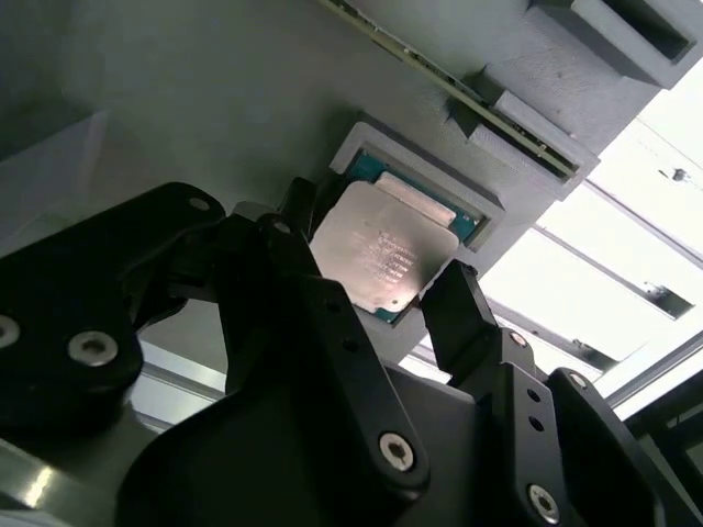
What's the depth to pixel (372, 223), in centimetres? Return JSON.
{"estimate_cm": 14.0}
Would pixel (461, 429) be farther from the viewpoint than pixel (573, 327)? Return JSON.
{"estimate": false}
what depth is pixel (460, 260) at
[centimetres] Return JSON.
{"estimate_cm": 16.0}
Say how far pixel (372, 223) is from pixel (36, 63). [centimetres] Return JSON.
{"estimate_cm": 11.2}
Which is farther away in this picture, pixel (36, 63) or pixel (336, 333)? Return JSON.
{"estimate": "pixel (36, 63)"}
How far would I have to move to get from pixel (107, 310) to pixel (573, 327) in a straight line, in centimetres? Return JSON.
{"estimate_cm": 18.5}
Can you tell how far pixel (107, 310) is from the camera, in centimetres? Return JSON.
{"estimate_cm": 6.6}
